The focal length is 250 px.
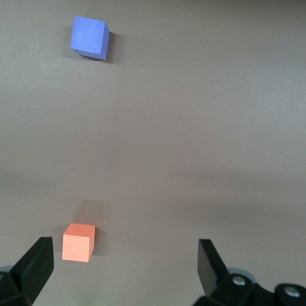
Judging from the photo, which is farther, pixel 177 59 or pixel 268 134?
pixel 268 134

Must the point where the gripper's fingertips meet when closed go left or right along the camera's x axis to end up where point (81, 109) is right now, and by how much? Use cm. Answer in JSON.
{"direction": "left", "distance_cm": 14.4}

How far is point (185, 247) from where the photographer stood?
0.619 metres

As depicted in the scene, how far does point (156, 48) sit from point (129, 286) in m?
0.588

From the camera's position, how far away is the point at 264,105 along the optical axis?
561 mm

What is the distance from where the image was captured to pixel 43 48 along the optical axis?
0.524 meters

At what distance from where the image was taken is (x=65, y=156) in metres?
0.568

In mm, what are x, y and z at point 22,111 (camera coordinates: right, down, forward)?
(-296, -93, 546)

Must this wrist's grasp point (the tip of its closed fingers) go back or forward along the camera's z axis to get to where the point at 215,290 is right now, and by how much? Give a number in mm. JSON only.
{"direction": "back", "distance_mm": 58}

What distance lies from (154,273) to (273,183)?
0.371 metres

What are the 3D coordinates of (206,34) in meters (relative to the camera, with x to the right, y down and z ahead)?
(0.114, -0.253, 0.530)

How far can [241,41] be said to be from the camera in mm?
535

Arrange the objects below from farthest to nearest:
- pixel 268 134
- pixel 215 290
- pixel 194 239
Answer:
pixel 194 239
pixel 268 134
pixel 215 290

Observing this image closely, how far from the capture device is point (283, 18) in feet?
1.738

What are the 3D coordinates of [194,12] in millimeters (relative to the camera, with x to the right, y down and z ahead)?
(88, -297, 522)

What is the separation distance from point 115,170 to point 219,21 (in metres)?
0.398

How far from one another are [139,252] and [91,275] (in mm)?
141

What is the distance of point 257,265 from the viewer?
63.4 centimetres

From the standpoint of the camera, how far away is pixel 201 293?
0.645 metres

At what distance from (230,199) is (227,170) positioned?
0.073 meters

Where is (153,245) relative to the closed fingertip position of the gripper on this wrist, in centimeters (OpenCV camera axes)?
(1.7, 17.0, 45.3)

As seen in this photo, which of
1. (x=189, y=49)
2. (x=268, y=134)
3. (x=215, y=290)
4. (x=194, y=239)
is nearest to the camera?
(x=215, y=290)

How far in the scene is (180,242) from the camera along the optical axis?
616 millimetres

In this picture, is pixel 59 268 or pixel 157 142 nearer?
pixel 157 142

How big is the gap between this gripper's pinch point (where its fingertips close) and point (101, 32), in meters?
0.430

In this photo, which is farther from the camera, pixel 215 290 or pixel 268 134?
pixel 268 134

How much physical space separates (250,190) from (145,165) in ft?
0.850
